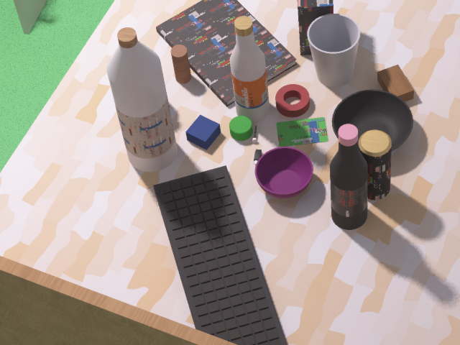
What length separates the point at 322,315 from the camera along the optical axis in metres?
2.093

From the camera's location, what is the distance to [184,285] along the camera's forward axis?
2.130m

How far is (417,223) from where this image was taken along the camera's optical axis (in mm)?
2179

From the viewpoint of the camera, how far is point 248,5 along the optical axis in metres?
2.489

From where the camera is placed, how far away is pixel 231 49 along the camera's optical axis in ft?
7.907

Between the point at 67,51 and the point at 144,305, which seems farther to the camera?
the point at 67,51

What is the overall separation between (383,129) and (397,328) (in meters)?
0.389

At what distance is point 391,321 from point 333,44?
54.9 cm

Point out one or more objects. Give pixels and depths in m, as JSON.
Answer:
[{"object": "card", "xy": [302, 131], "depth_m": 2.306}, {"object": "bottle", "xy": [348, 181], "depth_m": 2.068}]

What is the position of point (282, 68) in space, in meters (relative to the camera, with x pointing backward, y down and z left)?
(-2.380, -0.188, -0.094)

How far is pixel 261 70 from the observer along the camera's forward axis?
222.6 centimetres

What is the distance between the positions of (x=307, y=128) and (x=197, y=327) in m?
0.436

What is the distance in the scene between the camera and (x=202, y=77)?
93.73 inches

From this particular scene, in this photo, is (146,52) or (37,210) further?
(37,210)

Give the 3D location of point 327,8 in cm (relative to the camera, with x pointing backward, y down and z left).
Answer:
(-230.5, -28.6, -17.0)

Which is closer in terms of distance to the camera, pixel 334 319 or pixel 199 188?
pixel 334 319

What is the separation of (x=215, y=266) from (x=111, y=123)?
369 millimetres

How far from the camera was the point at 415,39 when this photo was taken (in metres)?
2.406
